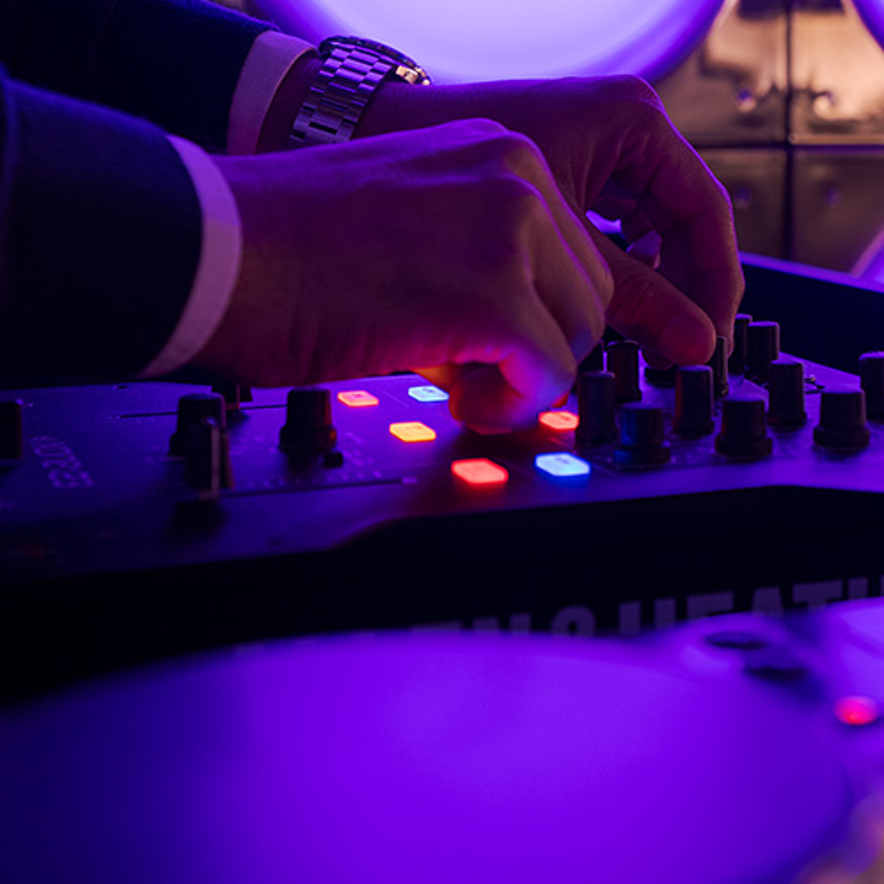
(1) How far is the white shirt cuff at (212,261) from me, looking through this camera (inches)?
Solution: 22.9
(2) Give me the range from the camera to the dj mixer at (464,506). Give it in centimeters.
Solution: 59.0
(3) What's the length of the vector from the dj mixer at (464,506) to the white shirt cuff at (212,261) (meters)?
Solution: 0.099
